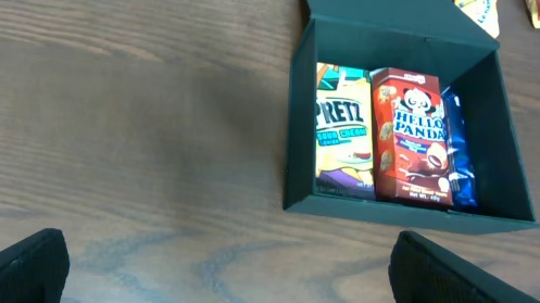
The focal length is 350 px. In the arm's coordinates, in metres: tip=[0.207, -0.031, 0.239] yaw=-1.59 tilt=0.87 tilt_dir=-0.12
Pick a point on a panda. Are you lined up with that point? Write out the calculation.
Panda: pixel (415, 101)
Where the gripper would land if lowered straight down: (193, 269)
Error right in the image ≈ 0.218 m
Error up in the image ≈ 0.160 m
Image right, in the arm's axes = (cos(yaw), sin(yaw)) = (cos(-1.59), sin(-1.59)) = (-0.019, -1.000)
Image up, in the arm's axes = (-sin(yaw), cos(yaw)) = (1.000, -0.019)
Move = error right * image right + error up * image up = 0.218 * (-0.019, -1.000) + 0.160 * (1.000, -0.019) = (0.156, -0.221) m
Target = tip + move = (0.207, -0.031) + (0.156, -0.221) = (0.363, -0.252) m
Length of the move = sqrt(0.156^2 + (-0.221)^2) = 0.271 m
Lined up (within 0.02 m)? 0.271 >= 0.02, so no
